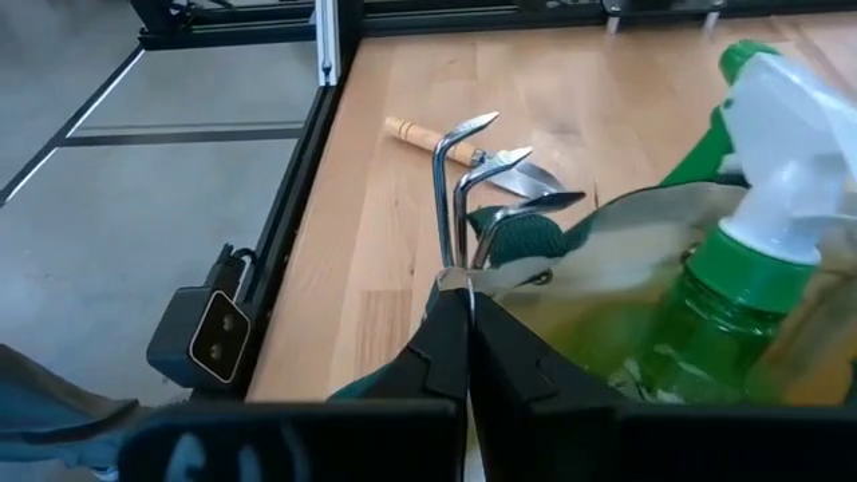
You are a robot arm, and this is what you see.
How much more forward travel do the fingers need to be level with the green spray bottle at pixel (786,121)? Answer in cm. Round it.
That'd be 7 cm.

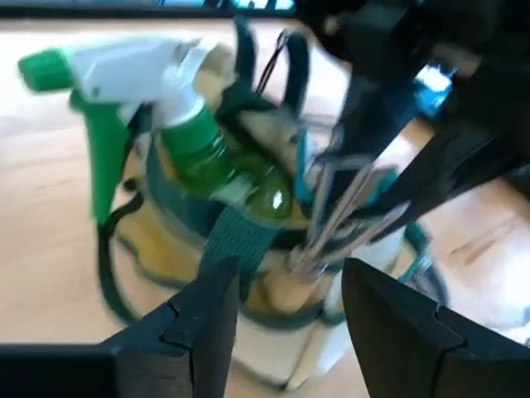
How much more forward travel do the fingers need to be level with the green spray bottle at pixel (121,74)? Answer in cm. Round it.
That'd be 6 cm.

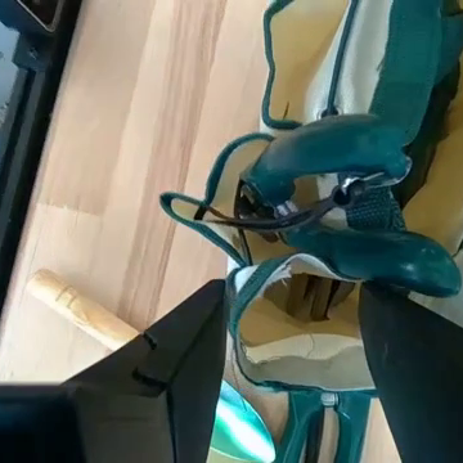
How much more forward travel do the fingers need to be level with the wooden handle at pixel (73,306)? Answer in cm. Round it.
That'd be 11 cm.

